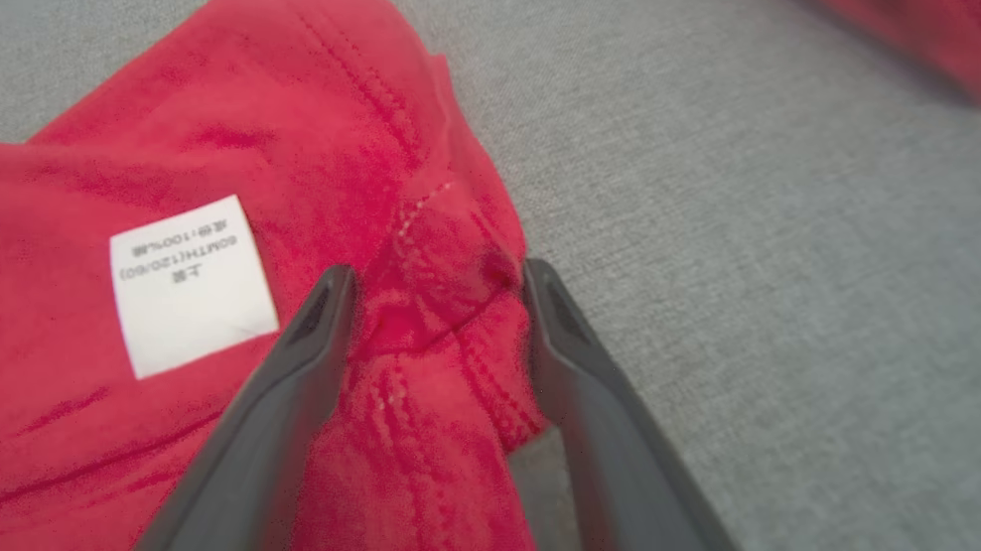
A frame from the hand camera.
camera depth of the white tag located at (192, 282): 96 millimetres
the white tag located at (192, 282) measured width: 29 millimetres
